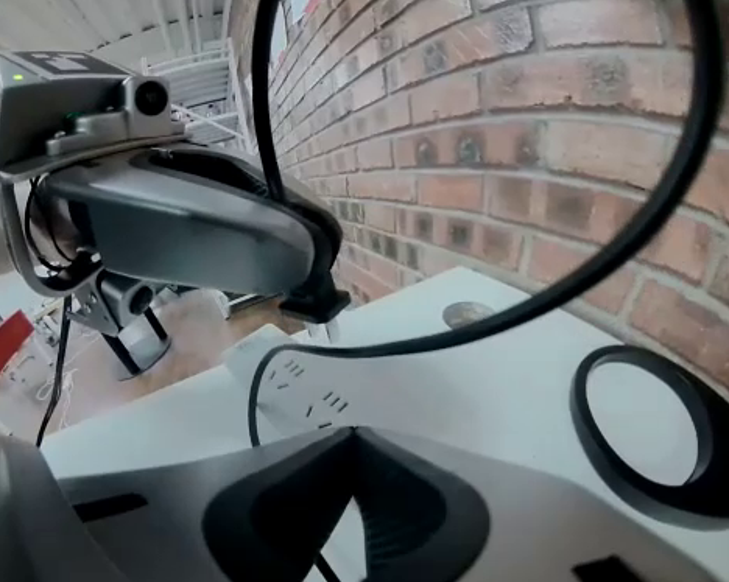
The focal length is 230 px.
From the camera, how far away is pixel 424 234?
0.379m

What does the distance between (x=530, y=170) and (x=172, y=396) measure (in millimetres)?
419

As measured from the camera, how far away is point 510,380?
0.509 ft

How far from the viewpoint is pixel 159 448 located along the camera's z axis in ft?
0.406

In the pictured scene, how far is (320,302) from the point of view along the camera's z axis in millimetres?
84

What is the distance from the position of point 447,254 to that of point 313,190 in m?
0.569

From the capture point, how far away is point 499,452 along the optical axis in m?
0.112

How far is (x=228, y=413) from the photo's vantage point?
0.506 ft

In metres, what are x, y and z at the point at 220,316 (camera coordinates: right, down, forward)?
(-1.175, 0.198, 1.718)

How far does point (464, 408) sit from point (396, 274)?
14.50 inches

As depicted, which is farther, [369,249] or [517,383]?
[369,249]

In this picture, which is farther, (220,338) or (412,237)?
(220,338)

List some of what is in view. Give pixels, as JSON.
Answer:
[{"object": "white power strip", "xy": [304, 397]}]

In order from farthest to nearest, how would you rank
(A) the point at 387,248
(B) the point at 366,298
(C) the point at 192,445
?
(B) the point at 366,298 > (A) the point at 387,248 > (C) the point at 192,445

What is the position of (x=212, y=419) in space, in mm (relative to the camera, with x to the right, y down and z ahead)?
(-120, 101, 149)

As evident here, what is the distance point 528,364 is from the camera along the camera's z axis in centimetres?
16.4

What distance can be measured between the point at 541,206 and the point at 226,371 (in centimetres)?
35.3

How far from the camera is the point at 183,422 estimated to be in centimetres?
14.6
